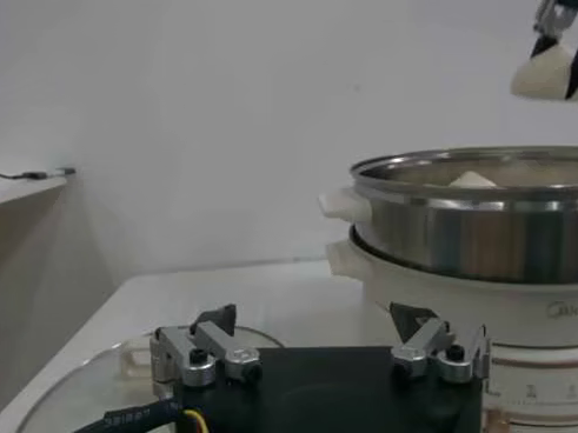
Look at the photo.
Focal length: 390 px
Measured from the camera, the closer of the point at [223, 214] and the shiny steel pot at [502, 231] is the shiny steel pot at [502, 231].
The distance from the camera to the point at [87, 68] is 68.6 centimeters.
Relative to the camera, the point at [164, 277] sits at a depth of 74.5 centimeters.
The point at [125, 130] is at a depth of 71.2 centimeters.
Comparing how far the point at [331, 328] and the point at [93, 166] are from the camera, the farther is the point at [93, 166].
